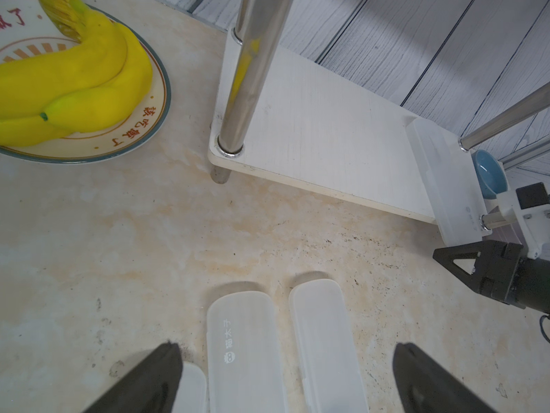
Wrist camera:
The along-axis distance from the fingertips to the round printed plate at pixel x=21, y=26 works out to 24.1 centimetres.
Horizontally, the round printed plate is offset from the gripper to the left.
The TCP, moving up or down in the tool frame to center on the round printed plate, needs to go 14.7 centimetres up.
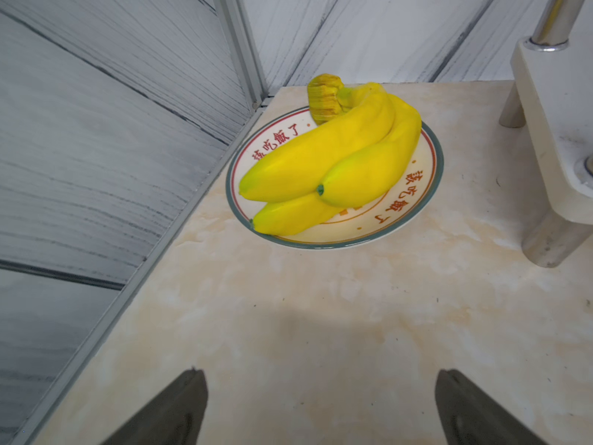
The along-axis distance from the fingertips to the round printed plate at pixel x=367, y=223 works out to 11.4 centimetres.
Horizontally, the round printed plate is offset from the gripper to the right.
The TCP, moving up or down in the tool frame to center on the round printed plate, needs to go 0.9 centimetres up.
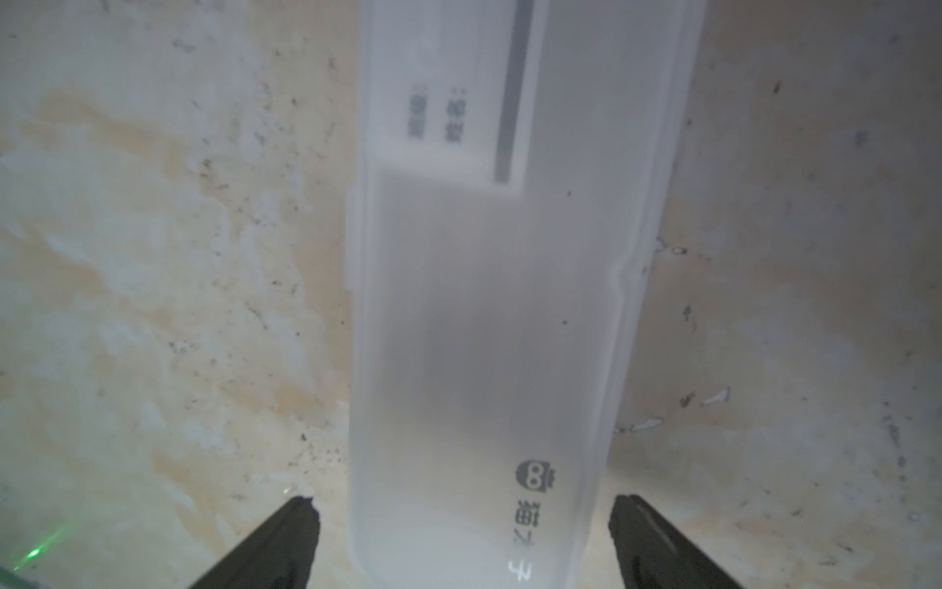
The along-axis distance from the fingertips to the frosted case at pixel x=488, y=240 works out to 3.0 centimetres.
The TCP, moving up or down in the tool frame to center on the frosted case, needs to go 6.2 centimetres up.
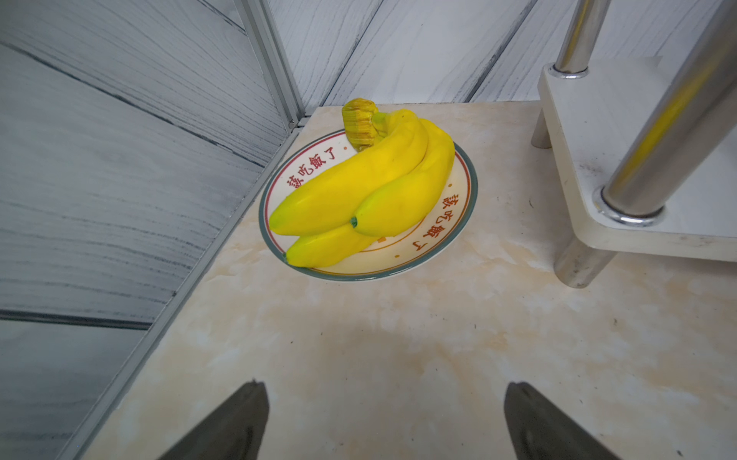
The along-axis distance from the fingertips to the round printed plate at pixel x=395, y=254 works out to 11.0 centimetres.
